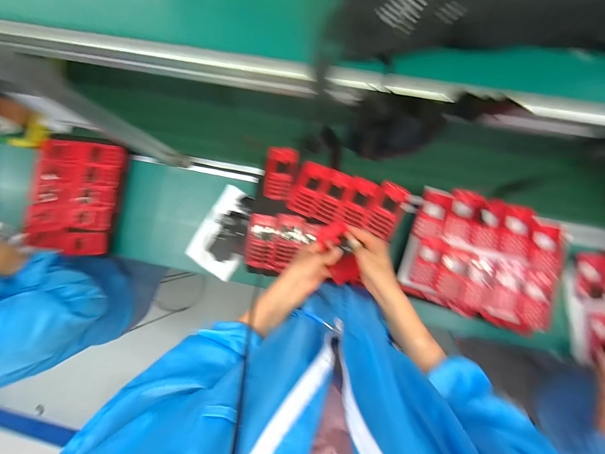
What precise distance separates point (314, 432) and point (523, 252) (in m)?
0.684

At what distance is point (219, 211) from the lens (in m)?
0.744

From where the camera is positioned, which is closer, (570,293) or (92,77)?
(92,77)

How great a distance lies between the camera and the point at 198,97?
842 millimetres

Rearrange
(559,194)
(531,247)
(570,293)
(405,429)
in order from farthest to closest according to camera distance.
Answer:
1. (559,194)
2. (570,293)
3. (531,247)
4. (405,429)

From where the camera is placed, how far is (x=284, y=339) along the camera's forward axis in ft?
1.201

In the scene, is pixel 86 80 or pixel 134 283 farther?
pixel 134 283

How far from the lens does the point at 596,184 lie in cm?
78.5

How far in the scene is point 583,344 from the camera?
0.680 meters

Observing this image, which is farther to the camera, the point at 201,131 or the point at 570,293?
the point at 201,131

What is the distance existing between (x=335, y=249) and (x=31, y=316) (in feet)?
2.432

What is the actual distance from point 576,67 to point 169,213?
89.3 centimetres

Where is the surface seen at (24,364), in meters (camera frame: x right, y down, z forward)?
(-0.688, 0.340, 0.636)

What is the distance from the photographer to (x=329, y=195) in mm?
613

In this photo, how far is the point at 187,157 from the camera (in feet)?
2.615

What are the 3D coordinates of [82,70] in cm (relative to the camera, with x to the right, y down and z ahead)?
(-47.4, -33.5, 55.4)

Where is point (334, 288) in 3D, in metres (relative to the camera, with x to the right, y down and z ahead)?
(0.066, 0.127, 0.535)

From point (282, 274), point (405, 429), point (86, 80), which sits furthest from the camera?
point (86, 80)

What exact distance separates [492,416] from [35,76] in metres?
0.818

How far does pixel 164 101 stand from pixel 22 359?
758mm

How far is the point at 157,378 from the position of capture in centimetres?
31.4

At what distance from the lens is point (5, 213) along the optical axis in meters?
0.929

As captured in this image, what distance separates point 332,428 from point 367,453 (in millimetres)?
41
